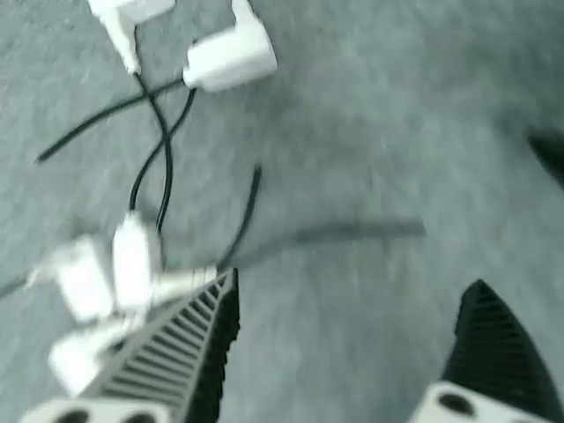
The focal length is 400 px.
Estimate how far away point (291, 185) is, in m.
0.251
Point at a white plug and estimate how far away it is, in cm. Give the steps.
Location: (235, 56)
Endpoints: (188, 59), (266, 32)
Apparent span = sqrt((266 - 188)^2 + (59 - 32)^2) = 83 px
Real span ≈ 4.8 cm
Depth = focal length * real span / apparent span = 400 * 4.8 / 83 = 23.1 cm
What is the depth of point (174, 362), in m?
0.086
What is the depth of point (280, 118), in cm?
25.4
